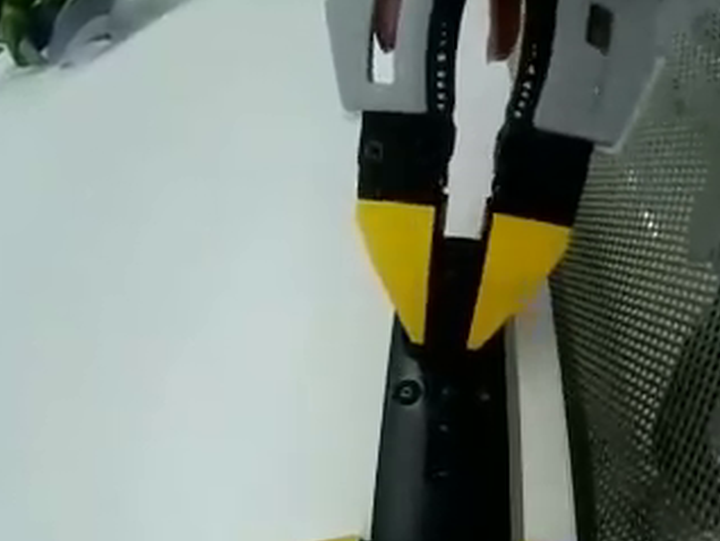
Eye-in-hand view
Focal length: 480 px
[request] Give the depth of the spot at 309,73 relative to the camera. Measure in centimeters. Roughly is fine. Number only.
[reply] 34
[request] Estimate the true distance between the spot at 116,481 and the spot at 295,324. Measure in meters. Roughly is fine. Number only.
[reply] 0.09
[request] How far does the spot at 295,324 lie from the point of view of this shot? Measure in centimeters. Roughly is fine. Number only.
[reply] 18
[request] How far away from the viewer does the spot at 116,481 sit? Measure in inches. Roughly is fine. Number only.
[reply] 6
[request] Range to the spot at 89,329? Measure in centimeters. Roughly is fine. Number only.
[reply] 19
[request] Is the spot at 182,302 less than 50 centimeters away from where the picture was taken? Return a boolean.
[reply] true
